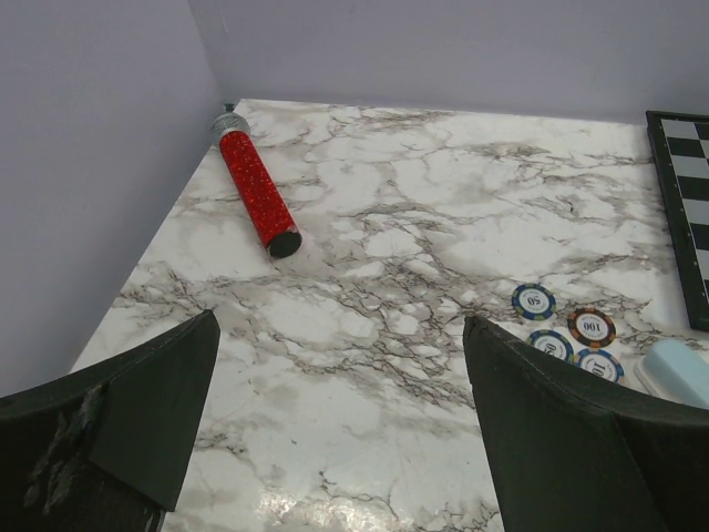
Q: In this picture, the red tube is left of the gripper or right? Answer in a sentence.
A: To center on the red tube, the arm must translate left.
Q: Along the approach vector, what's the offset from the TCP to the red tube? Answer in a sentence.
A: The forward offset of the red tube from the gripper's fingertips along the tool axis is 23.6 centimeters.
